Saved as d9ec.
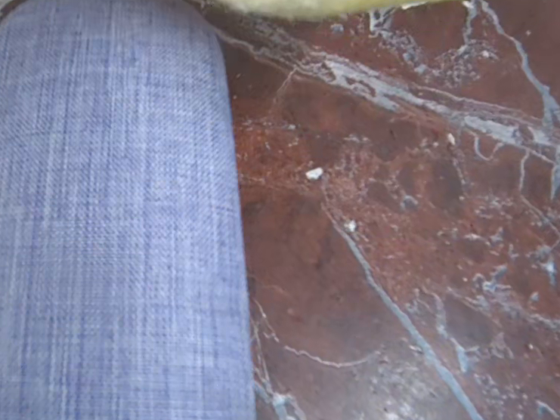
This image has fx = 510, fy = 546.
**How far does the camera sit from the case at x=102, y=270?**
90 millimeters

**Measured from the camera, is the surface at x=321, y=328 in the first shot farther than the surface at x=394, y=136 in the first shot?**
no

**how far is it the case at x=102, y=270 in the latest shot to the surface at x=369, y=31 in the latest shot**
133 millimeters

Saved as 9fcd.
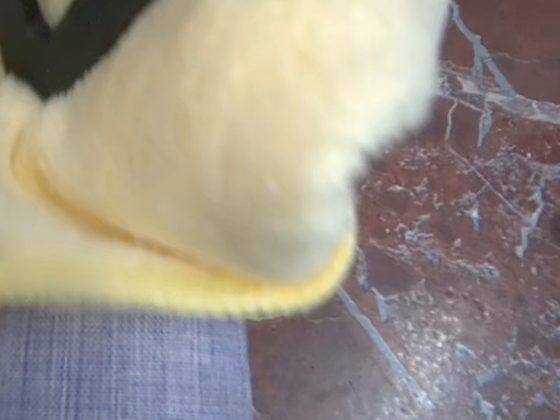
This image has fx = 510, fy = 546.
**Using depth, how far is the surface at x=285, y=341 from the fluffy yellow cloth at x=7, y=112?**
89 millimeters

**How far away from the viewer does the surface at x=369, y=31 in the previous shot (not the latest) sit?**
189 millimeters

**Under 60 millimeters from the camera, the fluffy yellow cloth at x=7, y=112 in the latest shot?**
no

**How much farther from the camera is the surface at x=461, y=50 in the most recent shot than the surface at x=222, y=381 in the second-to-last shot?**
96 millimeters

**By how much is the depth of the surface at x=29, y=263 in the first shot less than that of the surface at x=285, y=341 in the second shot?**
52 millimeters

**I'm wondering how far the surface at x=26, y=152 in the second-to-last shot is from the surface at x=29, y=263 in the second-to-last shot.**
23 millimeters

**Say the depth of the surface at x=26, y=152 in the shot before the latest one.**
95 millimeters

